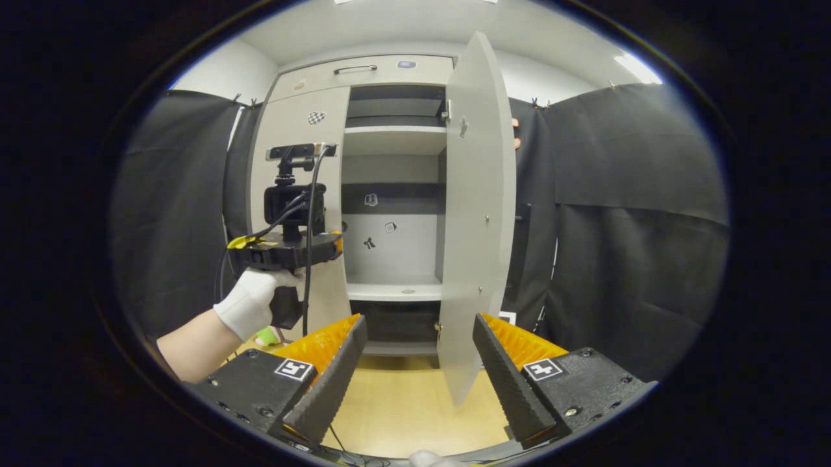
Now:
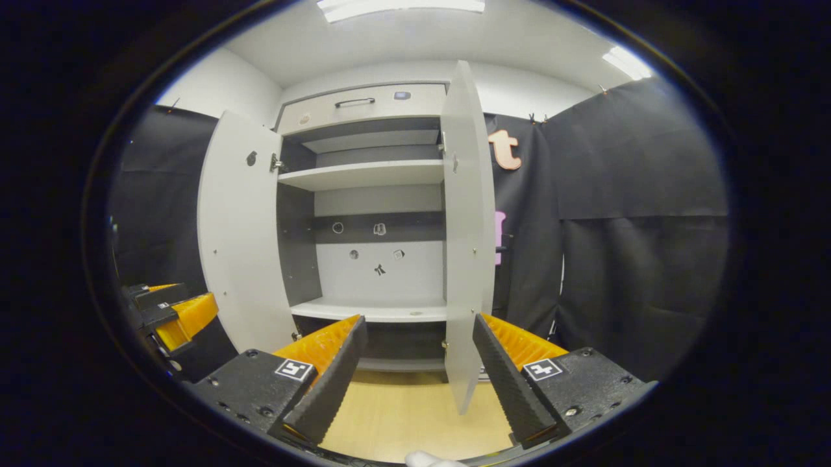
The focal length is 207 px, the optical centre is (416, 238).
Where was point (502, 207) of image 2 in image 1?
hidden
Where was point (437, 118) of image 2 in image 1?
[443, 87]
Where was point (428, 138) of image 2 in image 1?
[429, 109]
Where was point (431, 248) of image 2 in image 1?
[425, 222]
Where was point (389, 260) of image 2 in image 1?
[380, 233]
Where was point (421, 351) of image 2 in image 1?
[411, 332]
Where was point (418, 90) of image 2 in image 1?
[424, 61]
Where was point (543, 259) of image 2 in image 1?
[537, 242]
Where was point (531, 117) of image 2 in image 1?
[533, 101]
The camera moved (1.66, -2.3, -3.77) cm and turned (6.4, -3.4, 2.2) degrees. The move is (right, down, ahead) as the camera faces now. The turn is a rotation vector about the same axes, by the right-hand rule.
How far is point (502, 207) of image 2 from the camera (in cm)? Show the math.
Same point in image 1: hidden, so can't triangulate
Depth: about 97.7 cm
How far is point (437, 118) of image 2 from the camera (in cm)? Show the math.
Same point in image 1: (443, 87)
Lens distortion: too large to triangulate
Depth: about 45.1 cm
